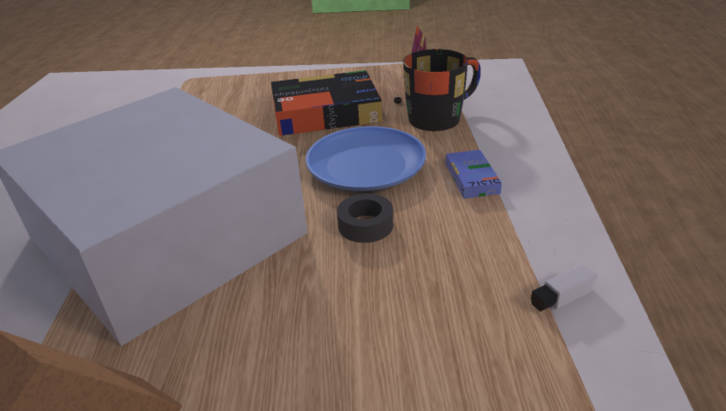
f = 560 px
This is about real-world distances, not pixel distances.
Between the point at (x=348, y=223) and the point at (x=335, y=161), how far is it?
142 millimetres.
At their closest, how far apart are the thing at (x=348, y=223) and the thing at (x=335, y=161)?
17 millimetres.
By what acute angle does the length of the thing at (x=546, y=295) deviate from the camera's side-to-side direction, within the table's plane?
28°.
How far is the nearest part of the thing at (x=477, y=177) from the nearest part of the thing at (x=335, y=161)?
21 millimetres.
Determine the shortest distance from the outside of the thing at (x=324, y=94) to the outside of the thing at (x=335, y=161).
33 millimetres.
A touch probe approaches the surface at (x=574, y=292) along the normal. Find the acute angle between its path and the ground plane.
1°.
